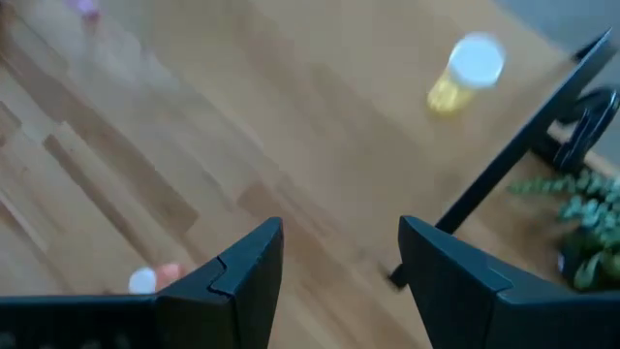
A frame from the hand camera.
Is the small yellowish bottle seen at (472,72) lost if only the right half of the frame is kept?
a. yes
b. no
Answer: b. no
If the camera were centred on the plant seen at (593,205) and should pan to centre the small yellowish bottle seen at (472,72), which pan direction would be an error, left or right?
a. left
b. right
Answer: b. right
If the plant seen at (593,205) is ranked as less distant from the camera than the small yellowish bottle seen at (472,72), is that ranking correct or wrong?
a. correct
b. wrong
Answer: b. wrong
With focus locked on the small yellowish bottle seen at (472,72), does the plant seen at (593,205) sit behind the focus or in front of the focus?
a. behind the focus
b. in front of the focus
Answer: a. behind the focus
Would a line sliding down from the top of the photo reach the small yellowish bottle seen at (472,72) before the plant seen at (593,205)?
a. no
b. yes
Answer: b. yes
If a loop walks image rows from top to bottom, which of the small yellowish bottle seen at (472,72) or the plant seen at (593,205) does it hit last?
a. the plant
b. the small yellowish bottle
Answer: a. the plant
